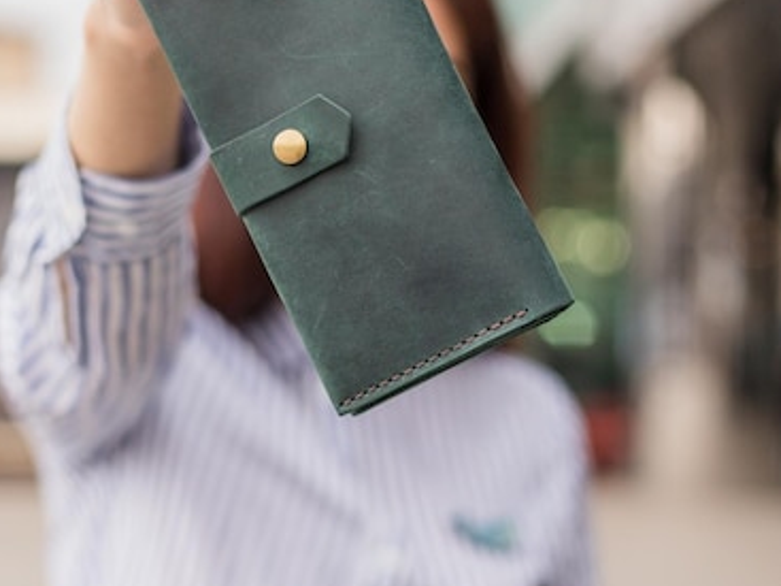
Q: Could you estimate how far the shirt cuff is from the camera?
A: About 33.5 inches.
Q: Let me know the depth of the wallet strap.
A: About 29.5 inches.
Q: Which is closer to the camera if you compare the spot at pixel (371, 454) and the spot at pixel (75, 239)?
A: The spot at pixel (75, 239).
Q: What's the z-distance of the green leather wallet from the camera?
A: About 29.5 inches.
